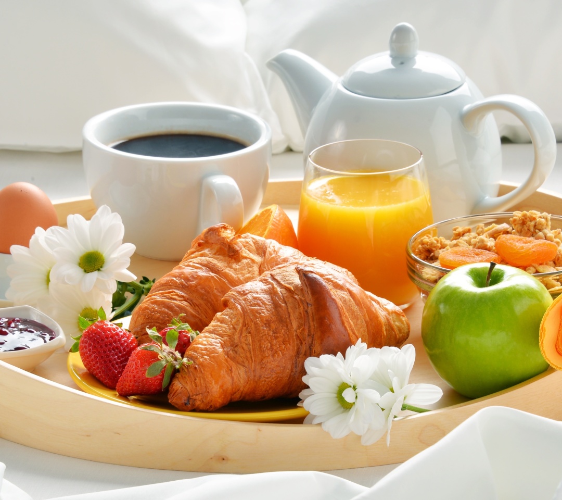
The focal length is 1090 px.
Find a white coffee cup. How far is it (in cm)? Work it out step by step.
Position in the image: (176, 181)
Opposite edges: (87, 176), (267, 169)
Span in pixels = sqrt((267 - 87)**2 + (176 - 169)**2) = 180 px
Physical span ~ 12.6 cm
Depth = focal length * physical span / span in pixels = 1090 * 12.6 / 180 = 76.3 cm
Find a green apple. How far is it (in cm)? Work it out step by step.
Position in the image: (484, 328)
Opposite edges: (464, 394), (503, 266)
Span in pixels = sqrt((503 - 464)**2 + (394 - 266)**2) = 134 px
Physical span ~ 7.4 cm
Depth = focal length * physical span / span in pixels = 1090 * 7.4 / 134 = 60.2 cm
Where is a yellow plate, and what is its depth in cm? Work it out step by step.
Position in the image: (162, 401)
Opposite edges: (73, 379), (302, 418)
Span in pixels = sqrt((302 - 73)**2 + (418 - 379)**2) = 232 px
Physical span ~ 12.7 cm
Depth = focal length * physical span / span in pixels = 1090 * 12.7 / 232 = 59.7 cm
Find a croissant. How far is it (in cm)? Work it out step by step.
Position in the image: (281, 334)
Opposite edges: (169, 388), (373, 295)
Span in pixels = sqrt((373 - 169)**2 + (388 - 295)**2) = 224 px
Physical span ~ 12.2 cm
Depth = focal length * physical span / span in pixels = 1090 * 12.2 / 224 = 59.4 cm
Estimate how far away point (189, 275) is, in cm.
64.6
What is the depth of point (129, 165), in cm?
73.8
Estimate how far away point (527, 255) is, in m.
0.65
